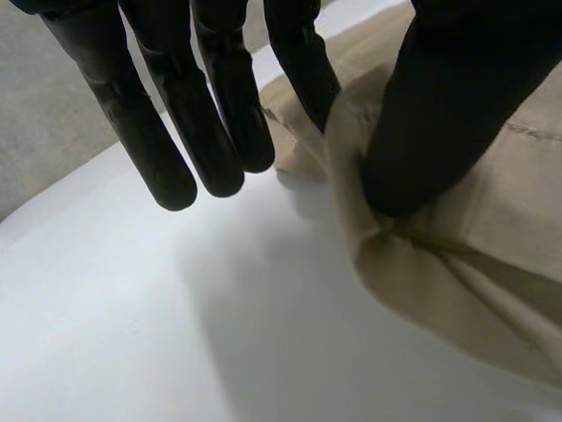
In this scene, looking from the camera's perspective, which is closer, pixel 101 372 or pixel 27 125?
pixel 101 372

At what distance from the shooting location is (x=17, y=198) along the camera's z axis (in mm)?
572

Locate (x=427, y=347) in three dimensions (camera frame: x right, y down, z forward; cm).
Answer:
(5.1, 4.7, 13.5)

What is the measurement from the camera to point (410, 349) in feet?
0.450

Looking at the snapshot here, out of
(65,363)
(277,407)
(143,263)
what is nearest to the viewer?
(277,407)

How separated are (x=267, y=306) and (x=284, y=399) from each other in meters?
0.047

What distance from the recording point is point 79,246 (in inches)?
13.41

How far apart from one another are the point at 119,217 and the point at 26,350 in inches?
5.08

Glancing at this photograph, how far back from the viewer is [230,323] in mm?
185

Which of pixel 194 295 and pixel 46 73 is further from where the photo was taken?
pixel 46 73

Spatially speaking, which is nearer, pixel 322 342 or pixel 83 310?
pixel 322 342

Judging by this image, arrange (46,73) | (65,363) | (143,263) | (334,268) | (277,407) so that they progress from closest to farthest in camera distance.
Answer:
(277,407), (334,268), (65,363), (143,263), (46,73)

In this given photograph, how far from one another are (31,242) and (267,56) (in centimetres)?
38.5

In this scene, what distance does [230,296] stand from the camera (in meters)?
0.199

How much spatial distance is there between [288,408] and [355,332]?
0.123 ft

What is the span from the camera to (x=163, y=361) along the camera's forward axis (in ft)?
0.606

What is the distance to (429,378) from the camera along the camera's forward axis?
12.7cm

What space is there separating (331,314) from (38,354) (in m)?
0.193

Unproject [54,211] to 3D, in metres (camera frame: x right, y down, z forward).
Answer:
(-0.271, 0.001, 0.461)

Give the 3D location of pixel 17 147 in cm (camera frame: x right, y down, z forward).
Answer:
(-37.4, -9.0, 54.7)

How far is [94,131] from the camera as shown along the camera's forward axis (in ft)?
1.885

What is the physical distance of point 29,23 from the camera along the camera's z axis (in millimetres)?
495

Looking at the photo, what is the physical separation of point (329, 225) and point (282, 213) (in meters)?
0.037
